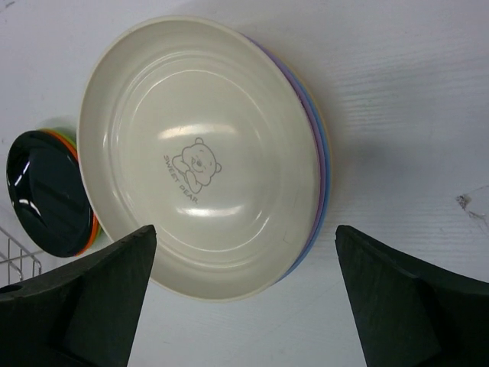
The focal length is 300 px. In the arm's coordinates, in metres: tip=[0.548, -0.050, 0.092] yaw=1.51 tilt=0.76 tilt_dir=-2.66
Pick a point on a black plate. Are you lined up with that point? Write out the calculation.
Black plate: pixel (46, 191)
Spot straight below the gripper: (287, 201)
Error right in the picture ≈ -0.310 m
Error up in the picture ≈ -0.027 m (measured in the arm's xy plane; from this camera angle, the point appears above the landing spot)
Picture right, in the arm's axes = (cos(yaw), sin(yaw)) = (cos(1.51), sin(1.51)) = (0.061, 0.998)
Picture up, in the arm's axes = (-sin(yaw), cos(yaw)) = (-0.998, 0.061)
Move = error right × picture right + error up × picture up = -0.310 × (0.061, 0.998) + (-0.027) × (-0.998, 0.061) = (0.008, -0.311) m
Target = tip + move = (0.548, -0.050) + (0.008, -0.311) = (0.556, -0.361) m
Length of the move = √(0.008² + (-0.311)²) = 0.311 m
Lined up (within 0.02 m)? 0.311 ≥ 0.02, so no
